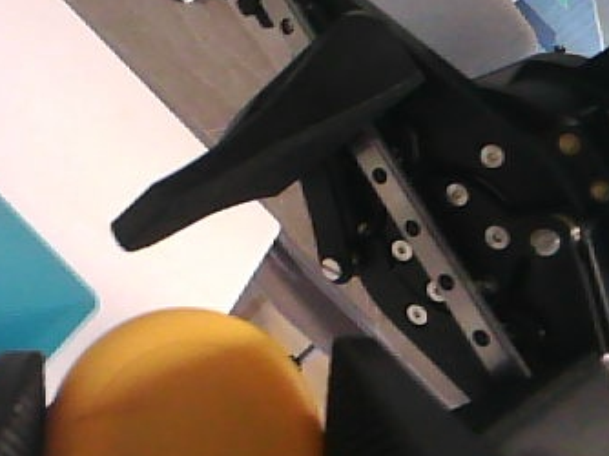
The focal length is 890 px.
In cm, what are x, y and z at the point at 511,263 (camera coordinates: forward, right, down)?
(21.6, 4.8, 0.8)

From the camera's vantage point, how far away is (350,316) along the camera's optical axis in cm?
111.2

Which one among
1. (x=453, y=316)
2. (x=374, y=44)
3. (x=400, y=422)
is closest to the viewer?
(x=400, y=422)

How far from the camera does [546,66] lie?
0.230 m

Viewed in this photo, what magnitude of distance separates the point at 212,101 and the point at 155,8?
0.515 feet

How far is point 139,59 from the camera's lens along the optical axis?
3.477ft

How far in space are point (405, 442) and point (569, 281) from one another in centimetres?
12.4

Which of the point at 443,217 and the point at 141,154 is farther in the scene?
the point at 141,154

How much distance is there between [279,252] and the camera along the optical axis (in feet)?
3.602

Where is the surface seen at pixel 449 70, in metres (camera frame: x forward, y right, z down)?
(0.213, 0.034, -0.037)

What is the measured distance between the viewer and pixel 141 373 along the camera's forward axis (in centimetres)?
11.5

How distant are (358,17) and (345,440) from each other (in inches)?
4.66

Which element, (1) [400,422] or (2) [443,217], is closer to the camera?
(1) [400,422]

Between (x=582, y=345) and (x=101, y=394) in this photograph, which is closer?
(x=101, y=394)

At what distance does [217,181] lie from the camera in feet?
0.606

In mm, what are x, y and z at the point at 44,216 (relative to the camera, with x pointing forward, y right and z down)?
(781, -232, -10)

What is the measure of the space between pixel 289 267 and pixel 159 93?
0.266m

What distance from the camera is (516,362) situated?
21.5cm

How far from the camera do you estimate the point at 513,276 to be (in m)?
0.217

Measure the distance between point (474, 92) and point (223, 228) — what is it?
769mm

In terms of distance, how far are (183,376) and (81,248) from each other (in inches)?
27.54

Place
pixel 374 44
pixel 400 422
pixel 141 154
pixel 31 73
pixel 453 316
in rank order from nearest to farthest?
pixel 400 422
pixel 374 44
pixel 453 316
pixel 31 73
pixel 141 154

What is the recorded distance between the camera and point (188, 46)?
3.832ft
